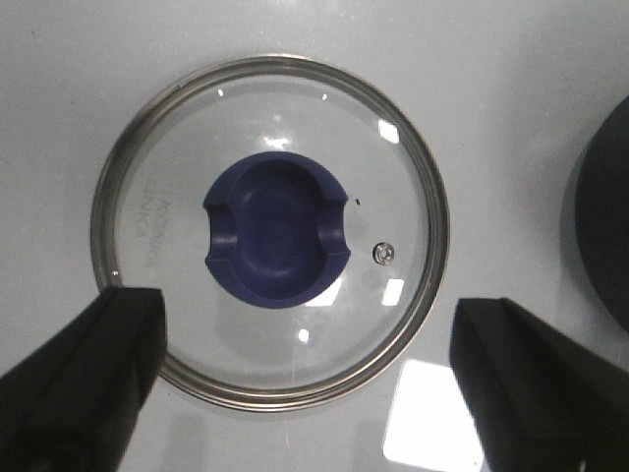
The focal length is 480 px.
Between point (220, 97) and point (588, 439), which is nearer the lens?
point (588, 439)

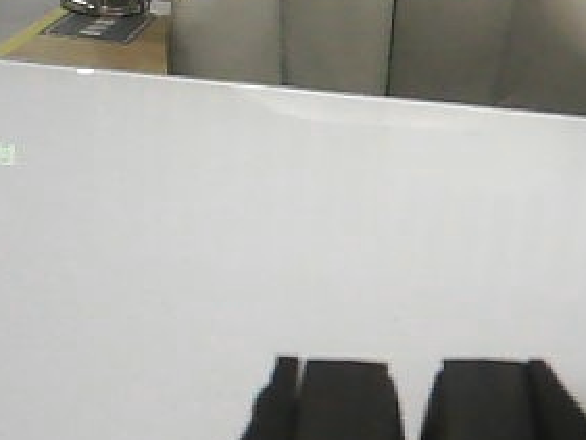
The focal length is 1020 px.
Between point (407, 82) and point (111, 418), which is nearer the lens?
point (111, 418)

